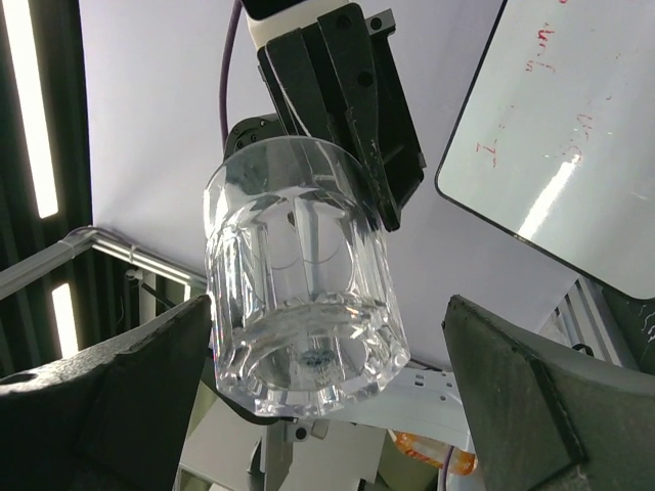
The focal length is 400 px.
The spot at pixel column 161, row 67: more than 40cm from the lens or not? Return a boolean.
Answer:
true
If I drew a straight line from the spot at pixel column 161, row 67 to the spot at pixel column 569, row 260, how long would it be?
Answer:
about 66.9cm
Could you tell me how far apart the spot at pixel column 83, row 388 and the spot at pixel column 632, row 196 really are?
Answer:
about 48.9cm
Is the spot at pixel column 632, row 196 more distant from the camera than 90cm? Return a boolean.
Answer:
false
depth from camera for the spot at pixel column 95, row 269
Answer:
about 257.3cm
